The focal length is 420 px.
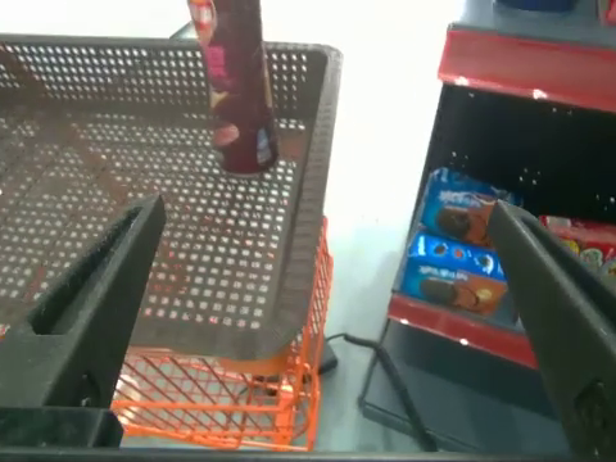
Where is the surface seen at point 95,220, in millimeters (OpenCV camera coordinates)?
(-209, -11, 403)

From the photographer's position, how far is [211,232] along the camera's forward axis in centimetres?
38.9

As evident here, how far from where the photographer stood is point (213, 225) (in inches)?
15.52

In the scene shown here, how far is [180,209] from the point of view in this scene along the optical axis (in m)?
0.408

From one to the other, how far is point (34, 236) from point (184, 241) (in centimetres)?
15.0

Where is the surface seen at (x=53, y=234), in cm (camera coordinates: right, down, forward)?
(-24.6, 0.3, 39.4)

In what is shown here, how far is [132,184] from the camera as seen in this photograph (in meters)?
0.432

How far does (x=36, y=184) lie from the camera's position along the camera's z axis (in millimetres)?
435

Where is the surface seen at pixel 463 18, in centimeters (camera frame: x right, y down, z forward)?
(13.3, -18.2, 36.4)

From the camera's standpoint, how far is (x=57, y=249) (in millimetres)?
385

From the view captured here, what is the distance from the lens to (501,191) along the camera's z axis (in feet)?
2.217

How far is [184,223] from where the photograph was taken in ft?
1.301

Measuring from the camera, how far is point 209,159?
17.68 inches
